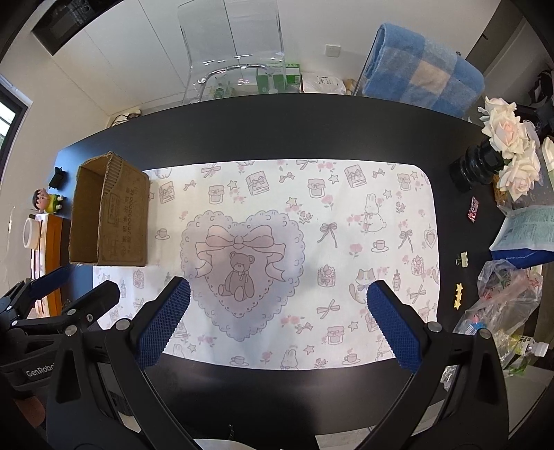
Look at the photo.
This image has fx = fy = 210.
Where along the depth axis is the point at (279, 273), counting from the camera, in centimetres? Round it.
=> 35 centimetres
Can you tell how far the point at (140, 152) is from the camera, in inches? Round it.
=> 17 inches
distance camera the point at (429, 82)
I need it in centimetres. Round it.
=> 45 centimetres
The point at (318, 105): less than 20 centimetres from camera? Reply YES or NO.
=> NO
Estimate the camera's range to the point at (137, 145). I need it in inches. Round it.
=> 17 inches
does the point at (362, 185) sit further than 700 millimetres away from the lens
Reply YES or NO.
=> NO
